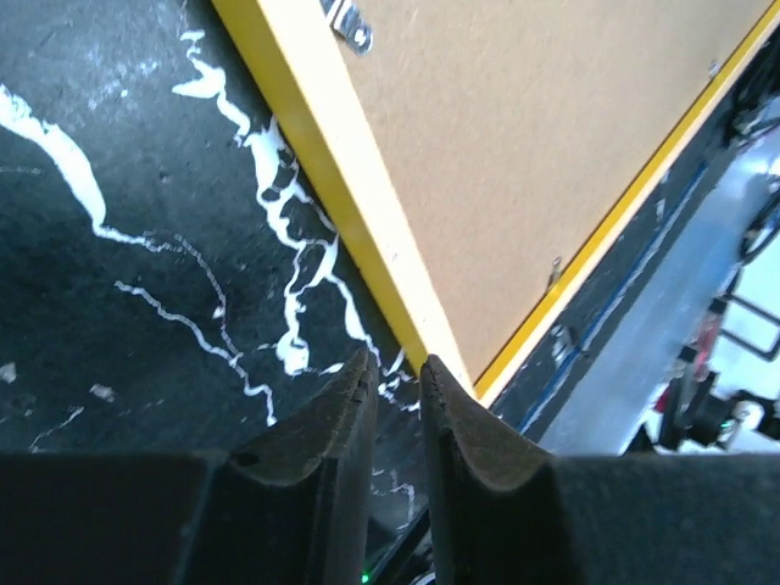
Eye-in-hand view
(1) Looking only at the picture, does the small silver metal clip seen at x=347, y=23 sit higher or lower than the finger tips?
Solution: higher
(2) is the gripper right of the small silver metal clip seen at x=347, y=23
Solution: yes
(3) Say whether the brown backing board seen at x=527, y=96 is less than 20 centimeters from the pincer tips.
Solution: yes
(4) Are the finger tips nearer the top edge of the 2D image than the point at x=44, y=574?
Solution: yes
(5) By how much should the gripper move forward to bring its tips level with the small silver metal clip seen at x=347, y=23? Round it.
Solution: 6 centimeters
